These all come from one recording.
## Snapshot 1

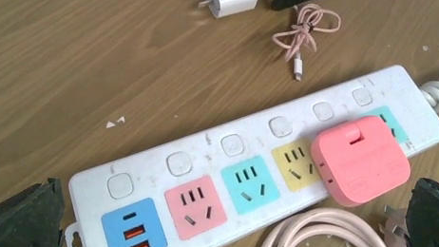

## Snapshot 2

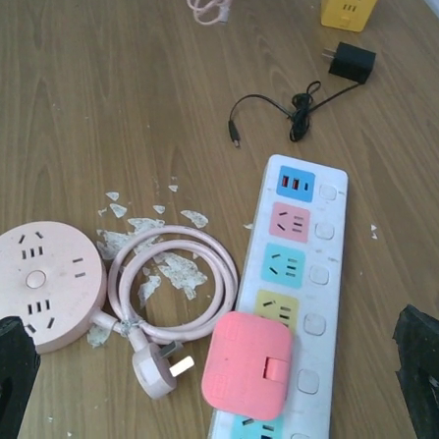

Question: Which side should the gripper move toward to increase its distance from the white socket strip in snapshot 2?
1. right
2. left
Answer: 2. left

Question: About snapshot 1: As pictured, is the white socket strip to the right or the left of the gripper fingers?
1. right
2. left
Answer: 2. left

